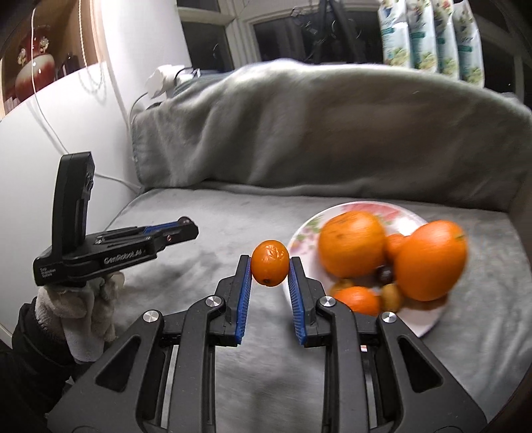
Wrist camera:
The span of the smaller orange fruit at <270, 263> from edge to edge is 2.2 cm.
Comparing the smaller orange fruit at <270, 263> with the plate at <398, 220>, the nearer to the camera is the smaller orange fruit.
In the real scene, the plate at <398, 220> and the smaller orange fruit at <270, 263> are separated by 18.7 cm, point to point.
